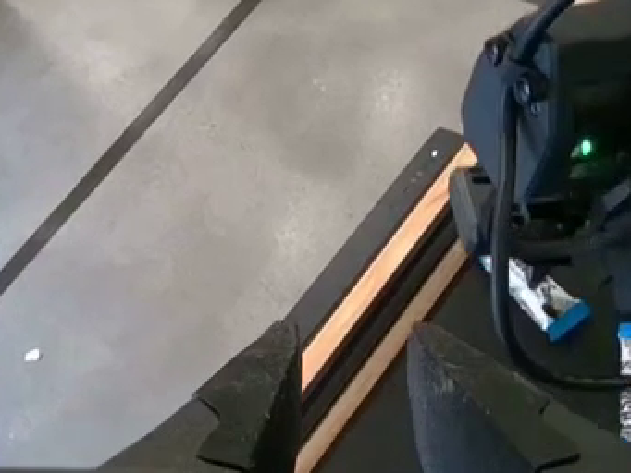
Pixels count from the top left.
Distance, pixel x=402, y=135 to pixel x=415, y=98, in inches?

Just about 4.8 in.

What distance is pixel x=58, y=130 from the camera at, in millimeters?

2013 mm or so.

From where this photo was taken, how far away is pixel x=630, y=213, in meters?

About 0.288 m from the camera.

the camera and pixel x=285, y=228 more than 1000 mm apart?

Yes

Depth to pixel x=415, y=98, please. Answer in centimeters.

It's about 162.4 cm away.

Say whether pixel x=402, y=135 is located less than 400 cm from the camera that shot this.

Yes

